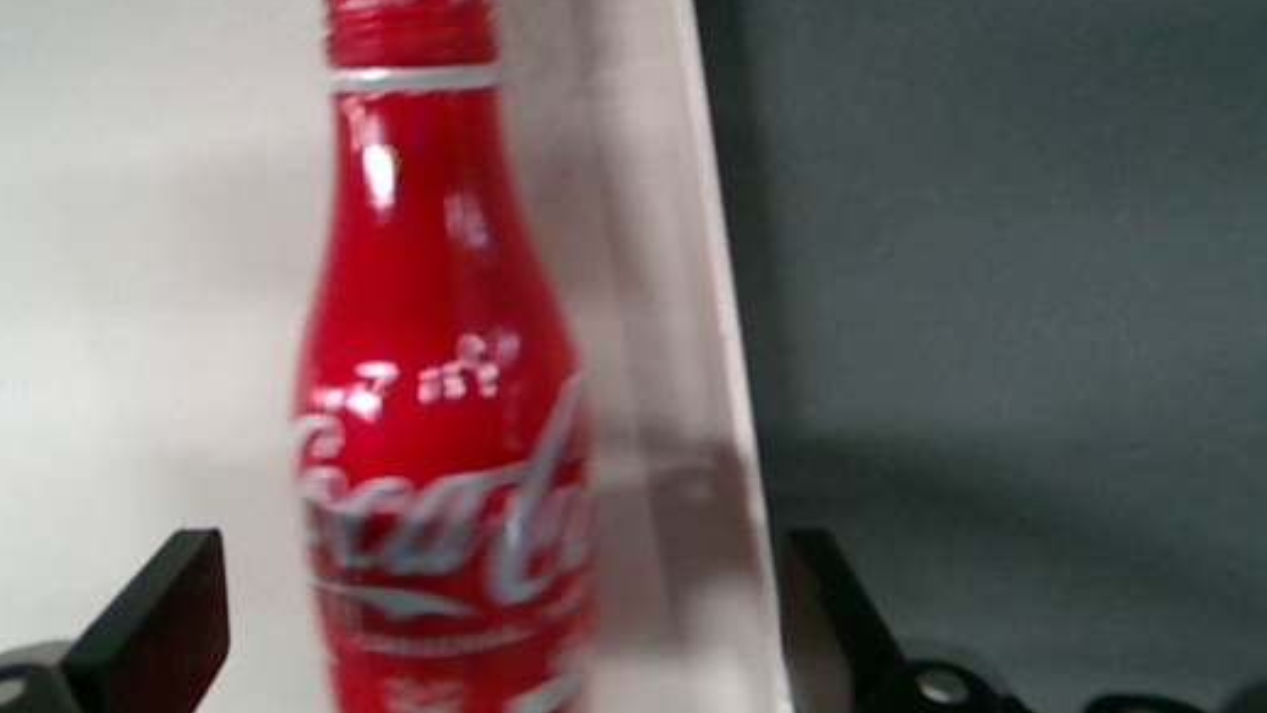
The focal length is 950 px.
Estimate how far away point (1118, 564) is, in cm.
16.7
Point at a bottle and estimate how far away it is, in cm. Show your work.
Pixel: (444, 444)
Opposite edges: (300, 379), (577, 379)
Apparent span = 577 − 300 = 277 px
Actual span ≈ 4.4 cm
Distance = focal length × actual span ÷ apparent span = 950 × 4.4 ÷ 277 = 15.1 cm
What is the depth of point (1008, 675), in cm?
17.6
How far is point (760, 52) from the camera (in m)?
0.168
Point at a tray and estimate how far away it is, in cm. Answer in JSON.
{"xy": [52, 126], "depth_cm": 20.4}
